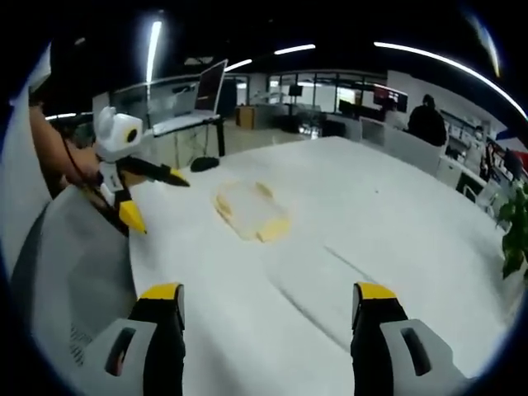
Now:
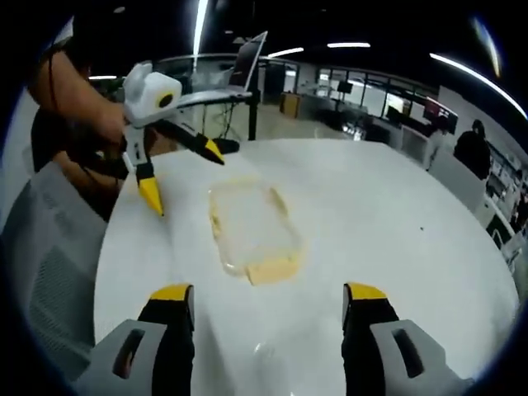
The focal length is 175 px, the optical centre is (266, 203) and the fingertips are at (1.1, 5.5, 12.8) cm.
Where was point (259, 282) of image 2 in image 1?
[266, 239]
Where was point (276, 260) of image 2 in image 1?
[273, 225]
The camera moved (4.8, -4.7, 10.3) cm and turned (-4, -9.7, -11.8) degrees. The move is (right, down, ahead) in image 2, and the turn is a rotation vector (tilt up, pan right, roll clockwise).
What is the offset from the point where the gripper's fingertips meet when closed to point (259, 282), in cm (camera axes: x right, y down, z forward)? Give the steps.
In image 1: (266, 239)
Lens distortion: too large to triangulate
Estimated depth ~ 18.7 cm
Right of the camera ~ -0.8 cm
Down from the camera ~ 9.1 cm
From the fingertips = (right, down, depth) - fingertips = (-0.8, 9.1, 18.7) - (1.1, 5.5, 12.8) = (-1.9, 3.6, 5.9) cm
Would closing now pinch that exact spot? no
